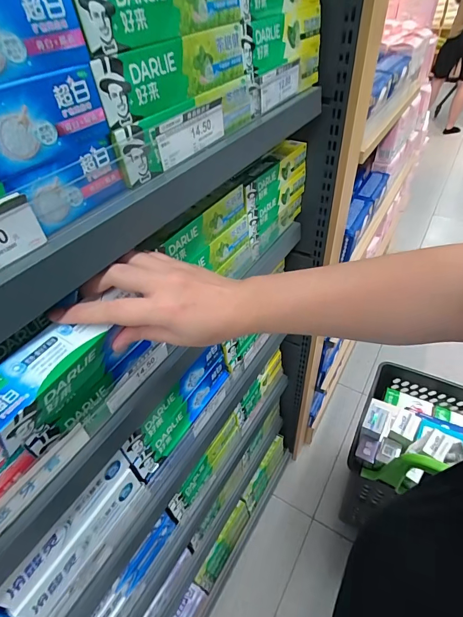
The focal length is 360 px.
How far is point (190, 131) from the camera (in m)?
0.344
